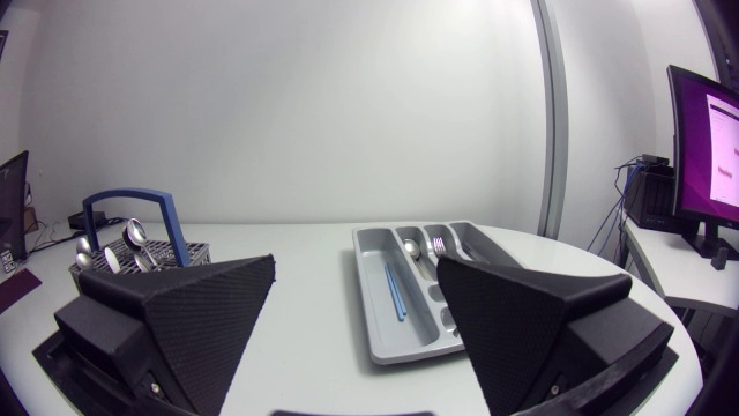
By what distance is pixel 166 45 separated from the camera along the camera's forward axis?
0.665 meters

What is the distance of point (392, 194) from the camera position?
0.816 metres

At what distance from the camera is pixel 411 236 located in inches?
22.88

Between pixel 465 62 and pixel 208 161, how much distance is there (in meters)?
0.908

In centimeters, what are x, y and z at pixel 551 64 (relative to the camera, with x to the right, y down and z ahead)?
(52.1, -35.4, 50.3)

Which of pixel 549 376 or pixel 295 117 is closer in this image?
pixel 549 376

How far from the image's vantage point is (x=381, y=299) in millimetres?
401

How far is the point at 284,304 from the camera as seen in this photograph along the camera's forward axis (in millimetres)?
390

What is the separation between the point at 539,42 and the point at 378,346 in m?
0.817

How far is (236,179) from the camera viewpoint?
2.586ft

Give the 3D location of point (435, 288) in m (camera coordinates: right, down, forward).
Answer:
(0.113, 0.137, 0.357)

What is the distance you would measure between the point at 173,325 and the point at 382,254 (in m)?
0.543

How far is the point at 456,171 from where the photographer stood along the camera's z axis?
80.6 cm

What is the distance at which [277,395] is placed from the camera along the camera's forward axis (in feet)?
0.691

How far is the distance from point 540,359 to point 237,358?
96 millimetres

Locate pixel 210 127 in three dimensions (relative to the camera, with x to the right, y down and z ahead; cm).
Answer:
(-48.7, -22.0, 74.6)

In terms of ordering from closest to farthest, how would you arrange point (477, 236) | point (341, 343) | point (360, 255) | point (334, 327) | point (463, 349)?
point (463, 349), point (341, 343), point (334, 327), point (360, 255), point (477, 236)

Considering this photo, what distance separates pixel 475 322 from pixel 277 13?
918 millimetres

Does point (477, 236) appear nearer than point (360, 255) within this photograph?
No

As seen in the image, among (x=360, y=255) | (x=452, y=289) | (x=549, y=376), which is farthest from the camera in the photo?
(x=360, y=255)

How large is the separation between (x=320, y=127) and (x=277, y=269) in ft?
1.447

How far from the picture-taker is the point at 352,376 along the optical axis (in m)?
0.247

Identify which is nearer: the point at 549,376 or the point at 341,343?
the point at 549,376
